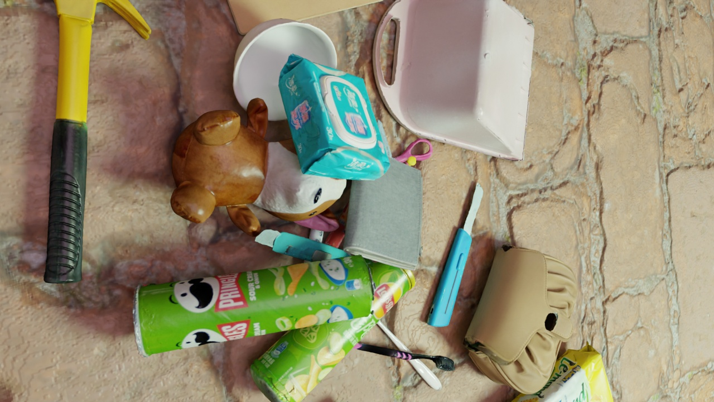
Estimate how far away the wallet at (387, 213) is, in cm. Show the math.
Endpoints: (391, 157), (391, 265)
Physical size ≈ 13.0 cm
Apparent size = 265 - 157 = 108 px
Focal length ≈ 510 px
Distance = focal length * physical size / apparent size = 510 * 13.0 / 108 = 61.4 cm
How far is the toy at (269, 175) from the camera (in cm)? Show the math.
Endpoints: (174, 182), (346, 182)
Physical size ≈ 18.4 cm
Apparent size = 346 - 174 = 172 px
Distance = focal length * physical size / apparent size = 510 * 18.4 / 172 = 54.6 cm
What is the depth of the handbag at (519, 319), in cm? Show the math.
Endpoints: (547, 255), (499, 383)
Physical size ≈ 20.0 cm
Apparent size = sqrt((547 - 499)^2 + (383 - 255)^2) = 137 px
Distance = focal length * physical size / apparent size = 510 * 20.0 / 137 = 74.5 cm
